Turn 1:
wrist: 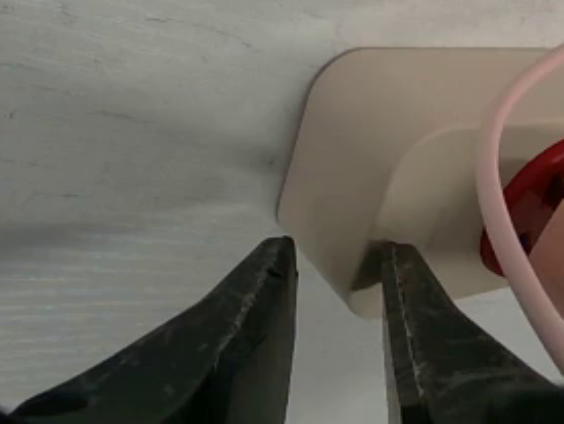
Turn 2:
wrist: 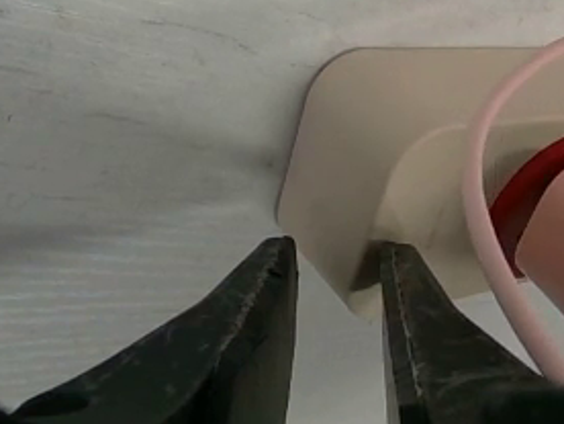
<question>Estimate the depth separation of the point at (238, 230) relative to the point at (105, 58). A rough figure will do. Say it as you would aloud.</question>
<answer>Four centimetres.</answer>
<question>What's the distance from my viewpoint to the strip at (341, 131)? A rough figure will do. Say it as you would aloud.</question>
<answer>Fifteen centimetres.</answer>
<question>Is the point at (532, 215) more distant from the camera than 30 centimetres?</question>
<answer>No.</answer>
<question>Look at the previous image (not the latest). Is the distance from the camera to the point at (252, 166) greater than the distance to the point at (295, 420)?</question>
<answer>No.</answer>
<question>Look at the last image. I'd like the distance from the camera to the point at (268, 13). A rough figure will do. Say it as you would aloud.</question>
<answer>Fourteen centimetres.</answer>
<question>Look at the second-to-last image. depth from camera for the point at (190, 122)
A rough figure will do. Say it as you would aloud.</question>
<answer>Fifteen centimetres.</answer>
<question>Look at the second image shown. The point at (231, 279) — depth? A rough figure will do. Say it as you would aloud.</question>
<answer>Twelve centimetres.</answer>
